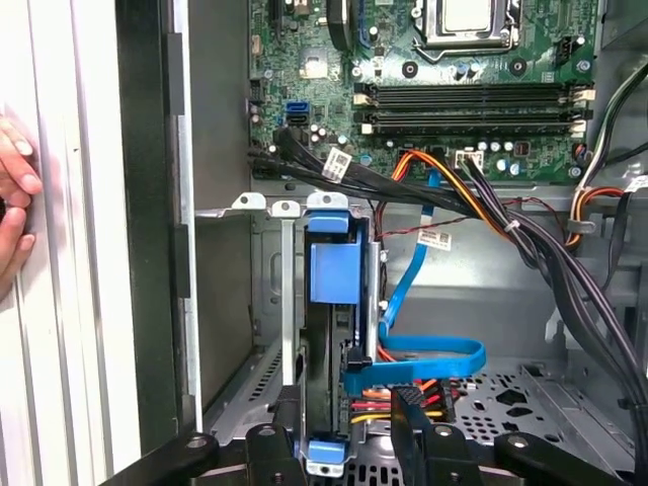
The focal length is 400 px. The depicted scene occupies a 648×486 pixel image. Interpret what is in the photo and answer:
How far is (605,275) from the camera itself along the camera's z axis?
23.2 cm

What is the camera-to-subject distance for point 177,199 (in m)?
0.168

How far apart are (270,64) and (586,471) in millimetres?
306

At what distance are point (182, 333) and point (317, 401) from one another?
69 millimetres

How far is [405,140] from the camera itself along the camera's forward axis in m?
0.296

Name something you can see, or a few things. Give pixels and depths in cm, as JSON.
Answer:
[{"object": "drive cage", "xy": [265, 335], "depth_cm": 34.4}]

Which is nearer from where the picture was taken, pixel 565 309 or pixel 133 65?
pixel 133 65

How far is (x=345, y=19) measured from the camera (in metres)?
0.236

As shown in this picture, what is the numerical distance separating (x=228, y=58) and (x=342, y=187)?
0.381 feet

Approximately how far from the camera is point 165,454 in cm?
9.8

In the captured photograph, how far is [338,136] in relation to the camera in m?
0.302

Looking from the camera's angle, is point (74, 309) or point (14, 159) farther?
point (74, 309)

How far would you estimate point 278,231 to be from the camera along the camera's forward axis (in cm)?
33.6

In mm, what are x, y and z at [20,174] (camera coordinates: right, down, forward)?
(-263, -65, 346)

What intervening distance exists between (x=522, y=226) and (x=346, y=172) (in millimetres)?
115

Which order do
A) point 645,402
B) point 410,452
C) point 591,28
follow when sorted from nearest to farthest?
1. point 410,452
2. point 645,402
3. point 591,28

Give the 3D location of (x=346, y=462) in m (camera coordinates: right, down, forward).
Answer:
(0.012, 0.104, 0.194)

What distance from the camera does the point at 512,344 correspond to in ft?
1.077
